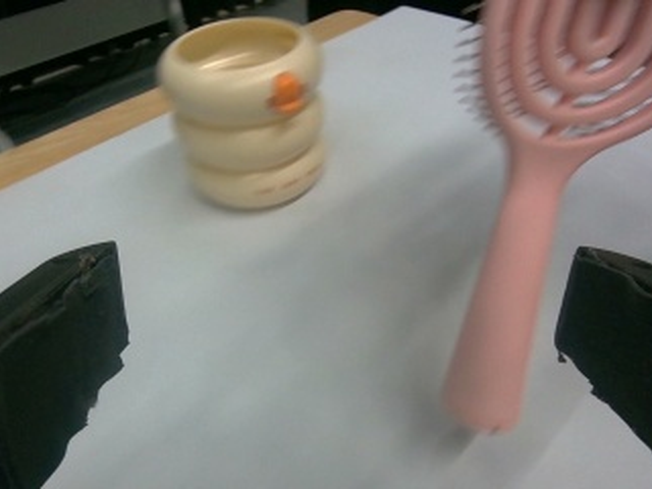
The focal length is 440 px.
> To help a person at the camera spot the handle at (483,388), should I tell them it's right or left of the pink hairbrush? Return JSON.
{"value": "left"}
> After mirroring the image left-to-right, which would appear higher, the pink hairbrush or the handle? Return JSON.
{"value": "the pink hairbrush"}
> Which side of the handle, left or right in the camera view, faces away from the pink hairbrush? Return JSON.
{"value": "left"}
